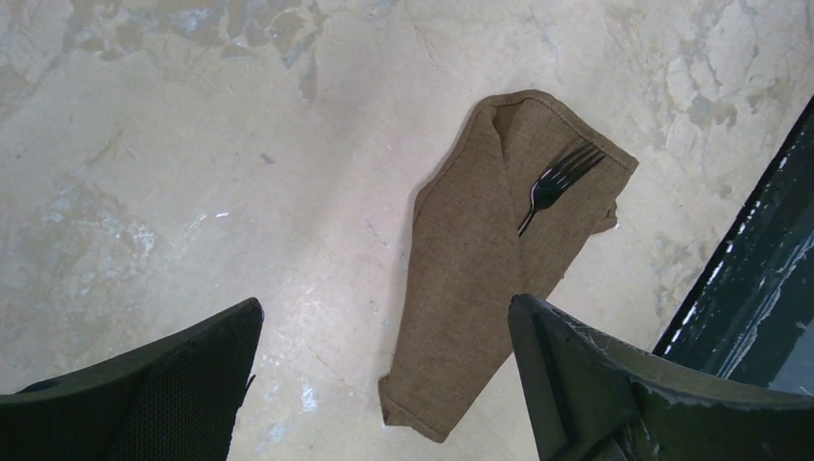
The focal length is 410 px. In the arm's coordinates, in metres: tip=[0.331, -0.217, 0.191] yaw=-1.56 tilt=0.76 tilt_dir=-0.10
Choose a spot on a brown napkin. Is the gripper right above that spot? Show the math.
Brown napkin: at (476, 264)
Spot straight below the gripper: (377, 248)
Error right in the image ≈ 0.070 m
Error up in the image ≈ -0.009 m
Image right, in the arm's axes = (cos(yaw), sin(yaw)) = (cos(-1.56), sin(-1.56)) = (0.011, -1.000)
Image up, in the arm's axes = (-sin(yaw), cos(yaw)) = (1.000, 0.011)
Move = error right × image right + error up × image up = 0.070 × (0.011, -1.000) + (-0.009) × (1.000, 0.011) = (-0.008, -0.070) m
Target = tip + move = (0.331, -0.217) + (-0.008, -0.070) = (0.323, -0.287) m
Distance to move = √((-0.008)² + (-0.070)²) = 0.070 m
Lined up (within 0.02 m)? 0.070 ≥ 0.02, so no
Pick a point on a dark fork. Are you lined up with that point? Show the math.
Dark fork: at (584, 158)
Spot straight below the gripper: (377, 248)
Error right in the image ≈ 0.151 m
Error up in the image ≈ 0.069 m
Image right, in the arm's axes = (cos(yaw), sin(yaw)) = (cos(-1.56), sin(-1.56)) = (0.011, -1.000)
Image up, in the arm's axes = (-sin(yaw), cos(yaw)) = (1.000, 0.011)
Move = error right × image right + error up × image up = 0.151 × (0.011, -1.000) + 0.069 × (1.000, 0.011) = (0.071, -0.150) m
Target = tip + move = (0.331, -0.217) + (0.071, -0.150) = (0.402, -0.367) m
Distance to move = √(0.071² + (-0.150)²) = 0.166 m
Lined up (within 0.02 m)? 0.166 ≥ 0.02, so no
